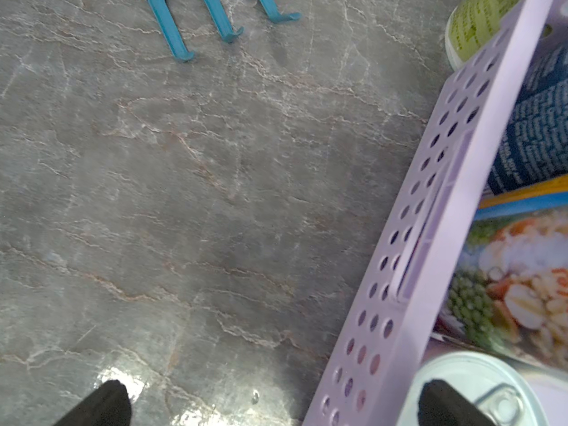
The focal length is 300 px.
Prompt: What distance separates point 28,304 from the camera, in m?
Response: Maybe 0.154 m.

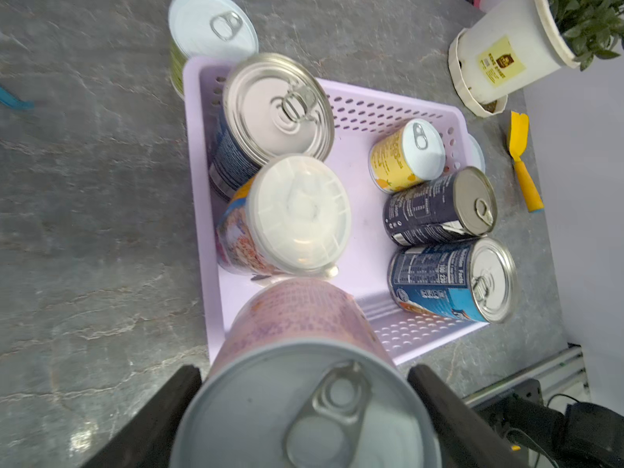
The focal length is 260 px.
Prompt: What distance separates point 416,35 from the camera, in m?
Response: Maybe 0.466 m.

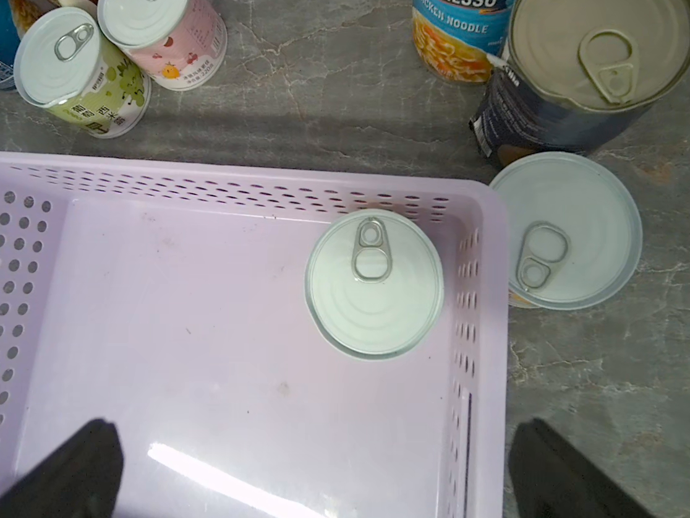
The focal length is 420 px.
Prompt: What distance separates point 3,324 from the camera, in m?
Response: Maybe 0.284 m.

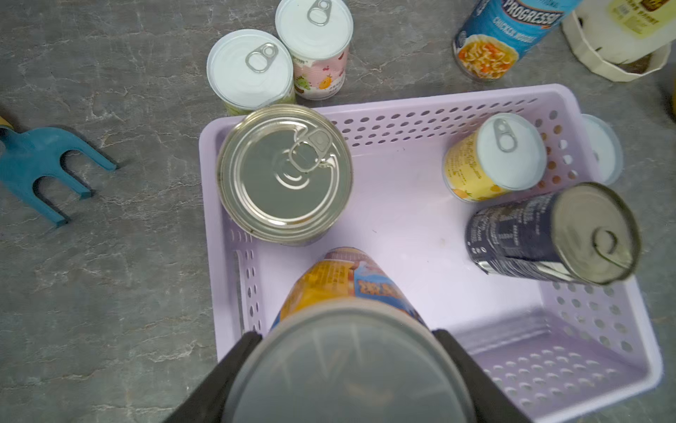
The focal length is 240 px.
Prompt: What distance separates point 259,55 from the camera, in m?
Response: Maybe 0.217 m.

